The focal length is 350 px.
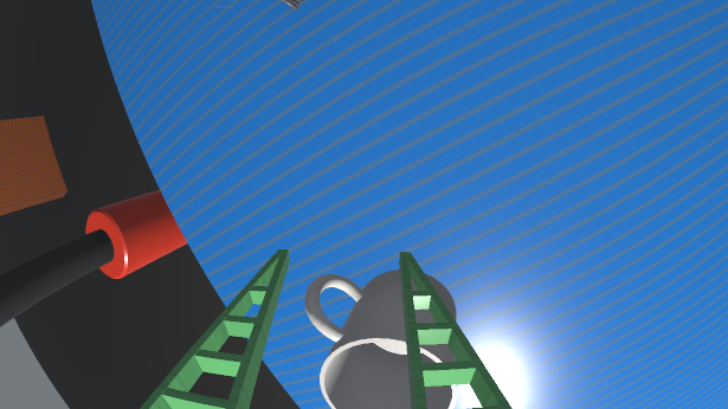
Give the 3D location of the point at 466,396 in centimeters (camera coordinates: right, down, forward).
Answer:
(10.0, 18.8, 29.5)

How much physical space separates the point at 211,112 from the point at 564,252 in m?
0.324

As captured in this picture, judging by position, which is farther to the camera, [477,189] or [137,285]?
[137,285]

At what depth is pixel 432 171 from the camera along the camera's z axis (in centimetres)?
25.6

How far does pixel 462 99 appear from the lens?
239mm

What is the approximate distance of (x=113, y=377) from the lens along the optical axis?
1846 mm

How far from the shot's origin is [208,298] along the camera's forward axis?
1.376 meters

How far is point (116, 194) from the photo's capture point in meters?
1.388

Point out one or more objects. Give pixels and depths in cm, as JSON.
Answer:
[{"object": "mug", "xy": [375, 365], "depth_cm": 27.2}]

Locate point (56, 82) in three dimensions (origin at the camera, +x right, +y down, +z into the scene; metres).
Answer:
(-1.780, -0.707, 1.368)

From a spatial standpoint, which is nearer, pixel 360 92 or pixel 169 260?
pixel 360 92

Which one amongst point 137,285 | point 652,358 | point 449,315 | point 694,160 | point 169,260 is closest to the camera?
point 449,315

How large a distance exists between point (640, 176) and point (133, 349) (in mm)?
2340

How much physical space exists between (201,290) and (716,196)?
160.5 cm

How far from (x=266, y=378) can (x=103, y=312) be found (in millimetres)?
1189

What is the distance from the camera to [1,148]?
113.0cm

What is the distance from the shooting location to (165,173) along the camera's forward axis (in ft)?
1.028

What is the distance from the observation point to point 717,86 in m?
0.177
